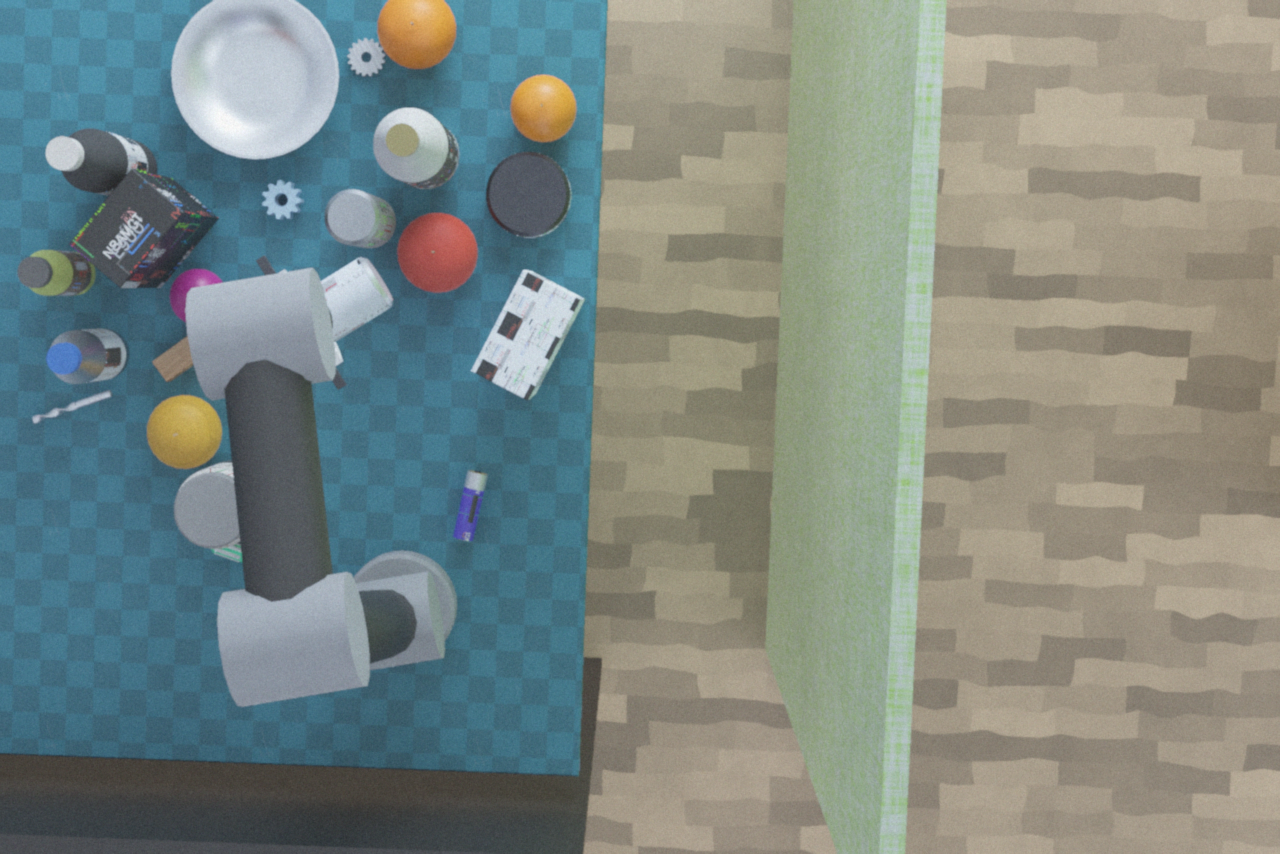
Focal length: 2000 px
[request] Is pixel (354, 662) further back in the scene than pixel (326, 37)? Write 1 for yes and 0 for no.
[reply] 0
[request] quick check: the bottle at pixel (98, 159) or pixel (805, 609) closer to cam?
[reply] The bottle at pixel (98, 159)
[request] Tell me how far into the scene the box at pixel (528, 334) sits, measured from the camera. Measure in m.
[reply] 1.89 m
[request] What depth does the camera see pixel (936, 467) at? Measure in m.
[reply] 2.90 m
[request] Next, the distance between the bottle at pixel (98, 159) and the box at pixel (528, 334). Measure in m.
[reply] 0.43 m
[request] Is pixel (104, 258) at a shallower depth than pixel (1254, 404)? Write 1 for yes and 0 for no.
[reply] 1
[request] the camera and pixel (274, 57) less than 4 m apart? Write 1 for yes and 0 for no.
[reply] 1
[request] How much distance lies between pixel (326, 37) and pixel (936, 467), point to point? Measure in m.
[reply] 1.26 m
